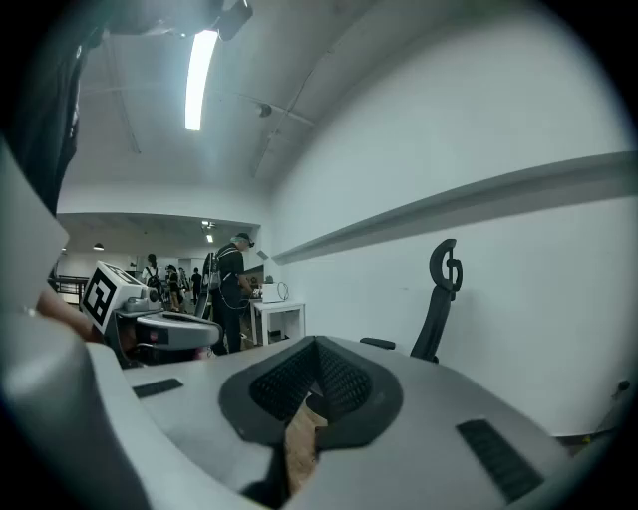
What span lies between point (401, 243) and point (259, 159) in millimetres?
2646

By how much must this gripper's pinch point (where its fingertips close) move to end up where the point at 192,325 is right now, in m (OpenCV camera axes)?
(-0.149, 0.032, 0.038)

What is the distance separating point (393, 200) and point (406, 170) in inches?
7.64

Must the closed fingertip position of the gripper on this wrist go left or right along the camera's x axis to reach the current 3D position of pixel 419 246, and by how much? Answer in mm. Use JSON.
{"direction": "right", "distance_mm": 614}

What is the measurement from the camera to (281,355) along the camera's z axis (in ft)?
0.269

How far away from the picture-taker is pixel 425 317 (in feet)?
2.449

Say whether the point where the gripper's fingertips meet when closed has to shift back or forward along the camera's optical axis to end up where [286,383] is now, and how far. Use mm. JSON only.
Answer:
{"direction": "back", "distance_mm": 34}

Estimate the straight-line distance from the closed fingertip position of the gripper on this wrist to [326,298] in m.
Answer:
1.451

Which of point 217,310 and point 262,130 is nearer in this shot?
point 217,310

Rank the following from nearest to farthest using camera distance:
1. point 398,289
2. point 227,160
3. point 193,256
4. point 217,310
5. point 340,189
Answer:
1. point 398,289
2. point 340,189
3. point 217,310
4. point 227,160
5. point 193,256

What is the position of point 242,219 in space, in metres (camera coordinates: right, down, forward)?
(-1.347, -0.645, 2.442)

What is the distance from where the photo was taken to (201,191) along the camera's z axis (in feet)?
6.759

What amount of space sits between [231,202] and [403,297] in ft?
9.297

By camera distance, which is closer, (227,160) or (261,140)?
(261,140)

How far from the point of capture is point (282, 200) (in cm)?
228.3

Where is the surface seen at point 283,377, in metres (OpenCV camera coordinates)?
(-0.021, 0.069, 0.072)

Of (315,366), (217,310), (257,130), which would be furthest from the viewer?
(257,130)

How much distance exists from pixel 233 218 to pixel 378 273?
95.38 inches

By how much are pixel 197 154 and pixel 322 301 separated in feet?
10.392

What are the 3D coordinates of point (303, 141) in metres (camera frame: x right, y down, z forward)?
(-0.230, -1.648, 1.859)

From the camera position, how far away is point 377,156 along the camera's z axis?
89.7 cm

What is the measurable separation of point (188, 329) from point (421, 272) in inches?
39.84

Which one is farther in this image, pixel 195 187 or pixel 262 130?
pixel 195 187

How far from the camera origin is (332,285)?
1.444 meters

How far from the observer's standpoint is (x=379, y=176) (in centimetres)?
89.1

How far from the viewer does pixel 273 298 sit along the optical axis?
5.978 feet

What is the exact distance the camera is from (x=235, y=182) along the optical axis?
244.9 cm
